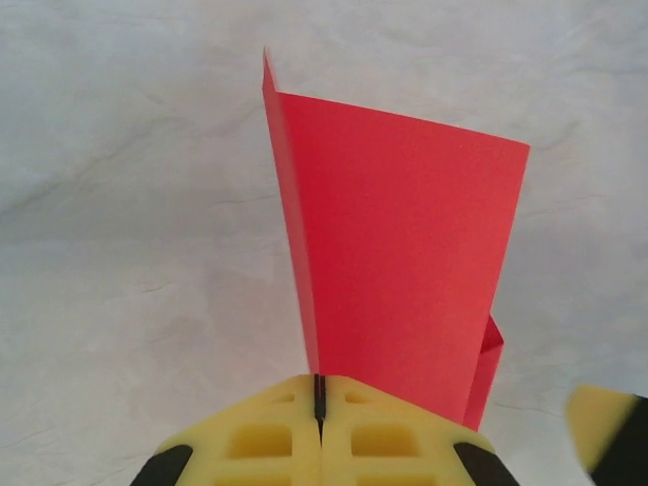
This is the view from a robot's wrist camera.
### How big is the depth gap between the spot at pixel (530, 272) and the spot at pixel (130, 471)? Reply in plain English.
Subtracting the depth of the spot at pixel (130, 471) from that of the spot at pixel (530, 272) gives 0.110 meters.

### Is the spot at pixel (145, 255) less than 0.3 meters out from the lens? Return a boolean.
True

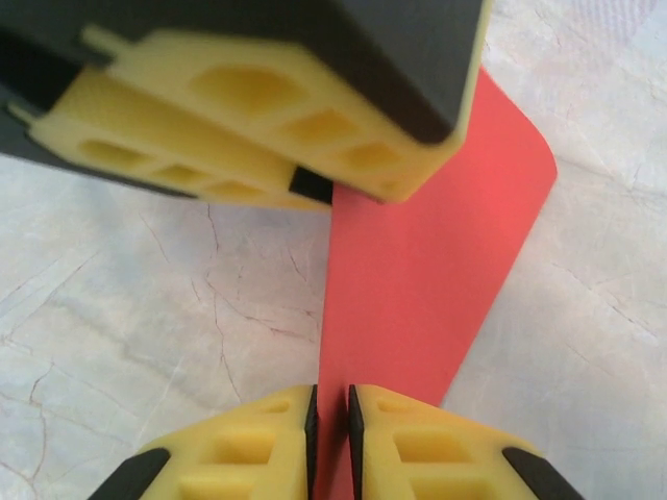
### Is the spot at pixel (582, 398) less than 0.2 meters out from the lens? Return a boolean.
True

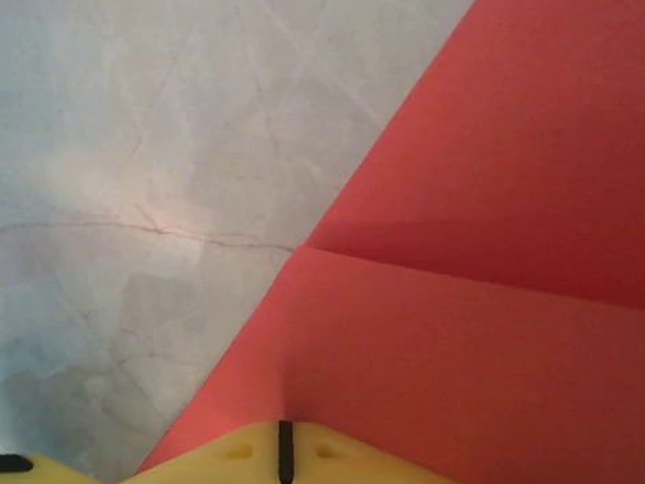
### Is the spot at pixel (367, 425) less than 0.05 meters out from the lens? Return a boolean.
False

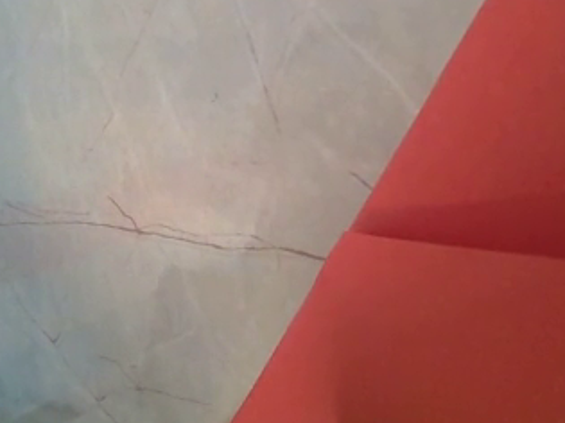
### Is the spot at pixel (436, 189) less than 0.04 meters out from the lens? Return a boolean.
False

